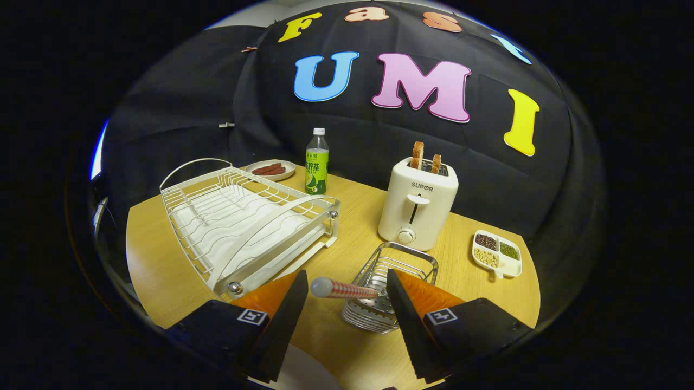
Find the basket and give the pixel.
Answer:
[379, 316]

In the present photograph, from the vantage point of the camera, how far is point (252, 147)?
0.857 meters

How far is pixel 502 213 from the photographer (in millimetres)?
508

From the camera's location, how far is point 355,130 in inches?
24.03

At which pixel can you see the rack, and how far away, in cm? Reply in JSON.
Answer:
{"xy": [244, 222], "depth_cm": 31.8}

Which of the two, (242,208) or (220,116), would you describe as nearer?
(242,208)

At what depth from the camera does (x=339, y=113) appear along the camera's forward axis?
60.2cm

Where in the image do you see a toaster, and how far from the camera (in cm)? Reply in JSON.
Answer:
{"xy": [417, 203], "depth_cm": 25.2}

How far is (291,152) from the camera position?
2.537 feet

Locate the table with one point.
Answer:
(163, 281)

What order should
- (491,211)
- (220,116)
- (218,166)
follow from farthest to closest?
(218,166)
(220,116)
(491,211)

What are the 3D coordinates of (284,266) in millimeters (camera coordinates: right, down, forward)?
(-99, 109, 232)

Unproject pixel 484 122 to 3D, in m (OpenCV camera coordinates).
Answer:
(0.456, -0.313, 0.417)

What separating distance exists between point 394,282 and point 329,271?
16.4 cm

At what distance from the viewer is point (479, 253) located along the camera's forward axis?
0.296 metres

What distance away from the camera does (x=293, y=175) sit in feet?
2.084

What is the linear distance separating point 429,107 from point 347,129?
315 millimetres

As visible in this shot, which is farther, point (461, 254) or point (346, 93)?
point (346, 93)

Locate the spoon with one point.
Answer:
(344,288)

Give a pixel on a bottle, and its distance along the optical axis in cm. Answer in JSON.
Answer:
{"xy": [316, 163], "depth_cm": 42.5}

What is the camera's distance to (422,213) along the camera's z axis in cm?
27.6

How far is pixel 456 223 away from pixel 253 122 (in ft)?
3.512

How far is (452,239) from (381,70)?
672 mm
